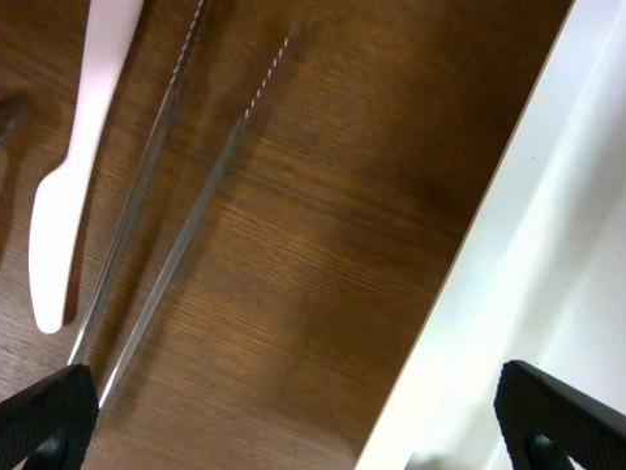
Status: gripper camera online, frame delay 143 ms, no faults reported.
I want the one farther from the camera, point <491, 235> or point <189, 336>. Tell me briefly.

Farther: point <189, 336>

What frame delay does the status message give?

143 ms

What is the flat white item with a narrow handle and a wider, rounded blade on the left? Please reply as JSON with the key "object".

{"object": "plastic knife"}

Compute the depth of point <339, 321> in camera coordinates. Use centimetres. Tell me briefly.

Roughly 20.5 cm.

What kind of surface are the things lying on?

They are lying on a dark brown surface with a wood grain.

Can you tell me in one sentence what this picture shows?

A close view from a gripper, with its black fingertips at the lower corners, shows a white plastic knife, two thin clear strips with beaded-looking ends, and part of a large white object on a dark brown wood-grain surface.

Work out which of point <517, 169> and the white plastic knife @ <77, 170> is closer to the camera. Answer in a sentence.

Point <517, 169> is closer to the camera.

